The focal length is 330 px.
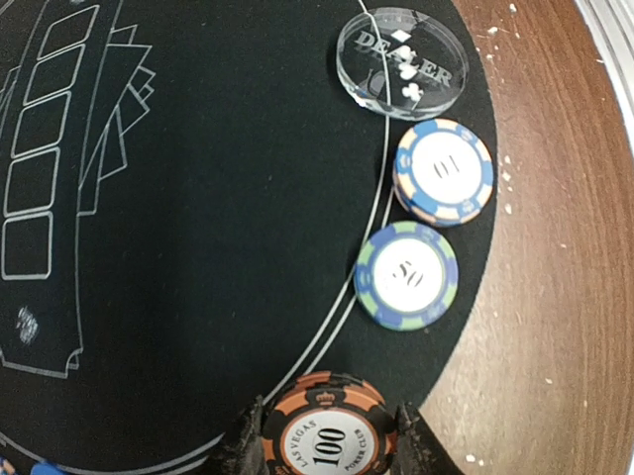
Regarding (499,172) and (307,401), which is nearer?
(307,401)

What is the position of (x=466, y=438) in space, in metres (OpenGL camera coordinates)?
(0.062, -0.085, -0.123)

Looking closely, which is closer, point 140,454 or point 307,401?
point 307,401

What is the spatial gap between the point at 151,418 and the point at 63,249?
90 mm

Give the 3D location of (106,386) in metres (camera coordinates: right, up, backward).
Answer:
(-0.101, -0.064, -0.122)

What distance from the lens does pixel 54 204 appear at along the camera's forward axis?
130 millimetres

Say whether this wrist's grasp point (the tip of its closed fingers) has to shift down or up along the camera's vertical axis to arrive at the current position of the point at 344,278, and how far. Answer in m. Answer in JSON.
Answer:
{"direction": "up", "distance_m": 0.041}

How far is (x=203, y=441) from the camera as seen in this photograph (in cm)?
12.0

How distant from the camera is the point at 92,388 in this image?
122 millimetres

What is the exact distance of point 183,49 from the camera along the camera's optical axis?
0.137 meters

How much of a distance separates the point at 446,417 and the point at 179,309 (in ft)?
0.396

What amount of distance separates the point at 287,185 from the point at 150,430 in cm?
12.5

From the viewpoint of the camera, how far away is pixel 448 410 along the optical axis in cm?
12.4

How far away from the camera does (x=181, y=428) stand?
121mm

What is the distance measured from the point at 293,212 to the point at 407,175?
1.80 inches

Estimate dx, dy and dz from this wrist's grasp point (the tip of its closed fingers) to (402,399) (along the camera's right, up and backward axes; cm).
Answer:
(3.0, -0.8, -2.9)

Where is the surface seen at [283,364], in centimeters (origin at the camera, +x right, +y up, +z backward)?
(-1.6, -4.6, -12.4)

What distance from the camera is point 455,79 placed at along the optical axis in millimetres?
129

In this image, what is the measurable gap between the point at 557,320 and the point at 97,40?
290 millimetres

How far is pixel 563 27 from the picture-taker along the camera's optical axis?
143mm

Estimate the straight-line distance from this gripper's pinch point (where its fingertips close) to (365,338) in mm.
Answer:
39

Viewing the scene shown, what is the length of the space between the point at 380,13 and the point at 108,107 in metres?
0.143

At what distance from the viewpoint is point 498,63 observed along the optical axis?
139 millimetres

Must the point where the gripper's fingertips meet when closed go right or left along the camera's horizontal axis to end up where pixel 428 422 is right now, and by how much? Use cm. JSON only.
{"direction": "right", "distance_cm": 4.2}
